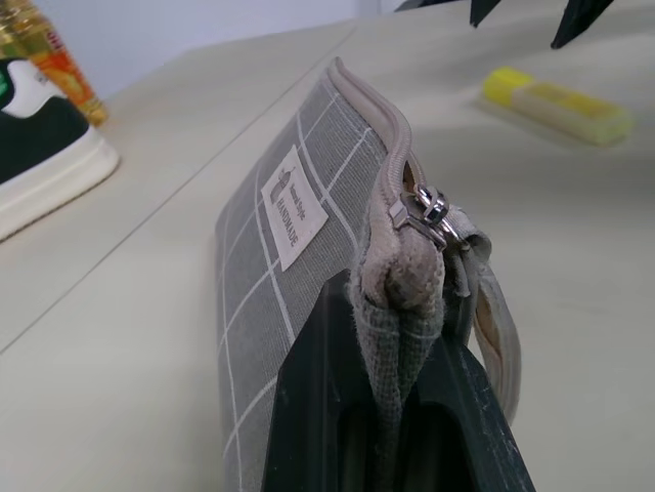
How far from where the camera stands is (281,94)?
433 millimetres

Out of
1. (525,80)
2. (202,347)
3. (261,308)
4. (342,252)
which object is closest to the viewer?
(342,252)

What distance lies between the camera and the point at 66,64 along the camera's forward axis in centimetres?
48.9

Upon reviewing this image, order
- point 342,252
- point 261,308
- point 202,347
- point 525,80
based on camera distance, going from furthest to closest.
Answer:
point 525,80, point 202,347, point 261,308, point 342,252

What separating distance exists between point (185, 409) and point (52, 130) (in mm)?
294

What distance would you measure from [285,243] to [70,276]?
0.202 meters

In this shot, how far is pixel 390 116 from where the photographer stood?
0.389 feet

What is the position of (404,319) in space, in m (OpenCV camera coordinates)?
(0.012, 0.011, 0.061)

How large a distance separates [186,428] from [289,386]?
0.119 metres

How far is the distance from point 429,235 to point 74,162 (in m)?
0.380

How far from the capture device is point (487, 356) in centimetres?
9.2

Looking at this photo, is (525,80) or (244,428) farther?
(525,80)

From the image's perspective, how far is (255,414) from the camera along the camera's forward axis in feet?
0.417

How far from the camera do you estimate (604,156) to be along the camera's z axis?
0.706 feet

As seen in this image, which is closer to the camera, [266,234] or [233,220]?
[266,234]

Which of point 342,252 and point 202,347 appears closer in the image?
point 342,252

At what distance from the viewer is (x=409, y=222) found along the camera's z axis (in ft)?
0.226

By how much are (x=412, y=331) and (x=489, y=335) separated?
0.037 m

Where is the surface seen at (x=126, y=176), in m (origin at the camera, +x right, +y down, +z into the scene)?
(-0.186, -0.067, 0.378)

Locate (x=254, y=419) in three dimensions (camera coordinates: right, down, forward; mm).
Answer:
(-22, 54, 127)

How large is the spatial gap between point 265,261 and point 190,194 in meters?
0.185

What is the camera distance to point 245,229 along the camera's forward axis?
7.39 inches

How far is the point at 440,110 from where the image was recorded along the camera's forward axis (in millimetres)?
307
